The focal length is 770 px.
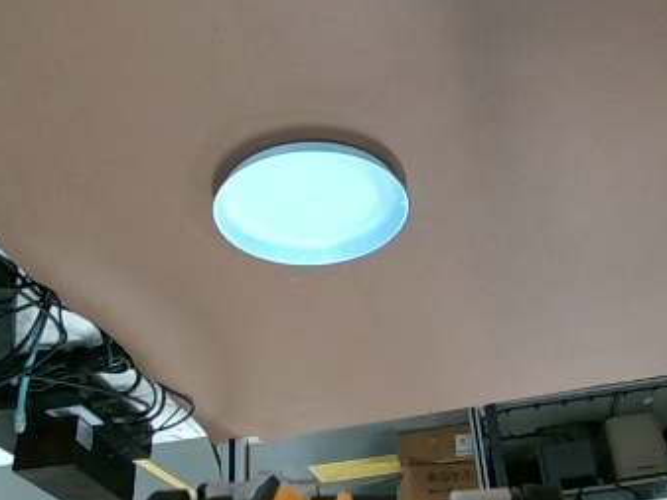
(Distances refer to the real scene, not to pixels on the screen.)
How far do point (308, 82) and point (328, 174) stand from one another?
118 mm

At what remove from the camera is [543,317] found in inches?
39.38

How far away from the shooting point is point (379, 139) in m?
0.68

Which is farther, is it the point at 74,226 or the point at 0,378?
the point at 0,378

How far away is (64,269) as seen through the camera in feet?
2.77

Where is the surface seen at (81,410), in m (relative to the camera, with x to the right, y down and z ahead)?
(-0.353, 0.226, 1.119)

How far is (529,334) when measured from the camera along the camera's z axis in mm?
1040

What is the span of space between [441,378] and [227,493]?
1024 millimetres

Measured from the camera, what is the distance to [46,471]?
42.83 inches

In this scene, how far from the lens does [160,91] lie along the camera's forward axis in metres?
0.62

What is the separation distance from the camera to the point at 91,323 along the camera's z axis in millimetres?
948

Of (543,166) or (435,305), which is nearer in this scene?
(543,166)

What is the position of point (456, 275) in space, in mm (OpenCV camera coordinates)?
(147, 30, 896)

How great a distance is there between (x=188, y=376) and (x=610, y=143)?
0.67 meters

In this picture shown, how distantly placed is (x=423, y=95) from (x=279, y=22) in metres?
0.14

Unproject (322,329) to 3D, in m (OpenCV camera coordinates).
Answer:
(-0.012, 0.101, 0.995)

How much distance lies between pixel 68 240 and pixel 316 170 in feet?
0.90

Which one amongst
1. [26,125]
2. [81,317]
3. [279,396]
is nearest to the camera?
[26,125]

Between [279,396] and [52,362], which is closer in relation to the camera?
[52,362]

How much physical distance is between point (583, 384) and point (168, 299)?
0.68 m

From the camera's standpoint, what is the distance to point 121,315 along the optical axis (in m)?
0.94

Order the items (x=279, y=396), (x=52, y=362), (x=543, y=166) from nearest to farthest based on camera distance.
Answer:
1. (x=543, y=166)
2. (x=52, y=362)
3. (x=279, y=396)

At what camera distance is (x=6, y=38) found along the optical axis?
574mm
